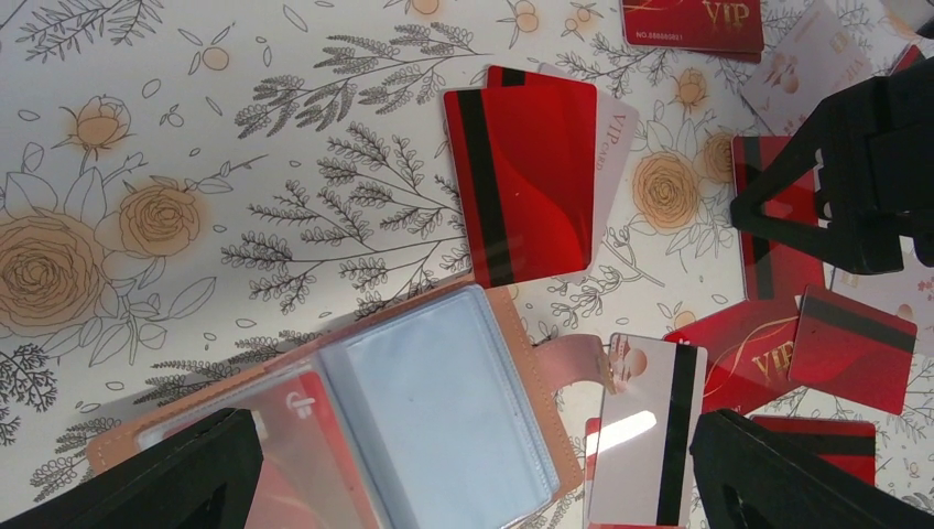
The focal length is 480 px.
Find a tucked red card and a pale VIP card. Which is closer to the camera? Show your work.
Tucked red card: pixel (520, 127), depth ≈ 21.1 cm
Pale VIP card: pixel (815, 65), depth ≈ 26.4 cm
Compare the depths: 21.1 < 26.4
Closer to the camera: tucked red card
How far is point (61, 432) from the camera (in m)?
0.162
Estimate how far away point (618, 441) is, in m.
0.219
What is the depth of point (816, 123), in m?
0.181
